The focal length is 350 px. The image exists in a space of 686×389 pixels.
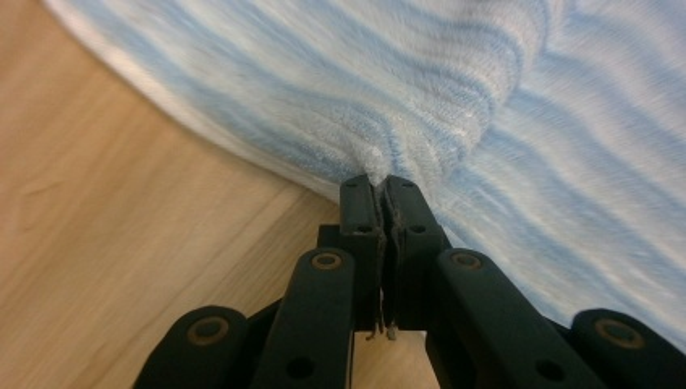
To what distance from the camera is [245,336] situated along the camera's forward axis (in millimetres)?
58

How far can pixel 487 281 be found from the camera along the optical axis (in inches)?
2.65

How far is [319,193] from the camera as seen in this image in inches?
4.57

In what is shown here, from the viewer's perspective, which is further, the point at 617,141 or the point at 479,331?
the point at 617,141

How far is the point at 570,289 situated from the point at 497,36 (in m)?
0.091

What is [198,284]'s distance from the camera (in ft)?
0.423

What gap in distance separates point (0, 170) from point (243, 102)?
0.104 meters

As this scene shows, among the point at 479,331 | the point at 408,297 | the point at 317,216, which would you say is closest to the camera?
the point at 479,331

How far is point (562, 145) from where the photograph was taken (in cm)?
13.0

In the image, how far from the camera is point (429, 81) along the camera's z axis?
11.9 centimetres

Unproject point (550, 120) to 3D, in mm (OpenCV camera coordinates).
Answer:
(78, -28, 131)

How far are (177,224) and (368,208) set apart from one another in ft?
0.264

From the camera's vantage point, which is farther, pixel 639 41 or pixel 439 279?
pixel 639 41

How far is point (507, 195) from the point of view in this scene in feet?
0.422

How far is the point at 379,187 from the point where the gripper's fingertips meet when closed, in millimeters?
10

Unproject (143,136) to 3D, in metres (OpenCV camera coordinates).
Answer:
(-0.079, -0.023, 0.137)

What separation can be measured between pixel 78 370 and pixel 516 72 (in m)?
0.196

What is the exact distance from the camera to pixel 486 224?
0.421 feet

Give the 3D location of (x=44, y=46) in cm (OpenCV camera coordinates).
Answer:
(-12.3, -6.1, 14.4)

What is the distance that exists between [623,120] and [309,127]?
0.116 metres

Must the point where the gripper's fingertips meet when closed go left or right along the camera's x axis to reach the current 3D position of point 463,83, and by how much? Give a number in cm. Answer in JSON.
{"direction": "right", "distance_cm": 3.0}

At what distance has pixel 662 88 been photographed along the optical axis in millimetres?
130

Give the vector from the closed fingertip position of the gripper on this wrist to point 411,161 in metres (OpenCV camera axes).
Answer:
(0.013, -0.018, 0.002)

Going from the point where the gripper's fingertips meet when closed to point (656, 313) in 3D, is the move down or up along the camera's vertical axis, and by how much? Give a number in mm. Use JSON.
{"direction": "down", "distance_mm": 34}

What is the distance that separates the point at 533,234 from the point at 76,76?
0.618ft

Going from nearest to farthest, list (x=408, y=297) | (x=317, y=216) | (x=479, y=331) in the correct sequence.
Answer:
(x=479, y=331), (x=408, y=297), (x=317, y=216)
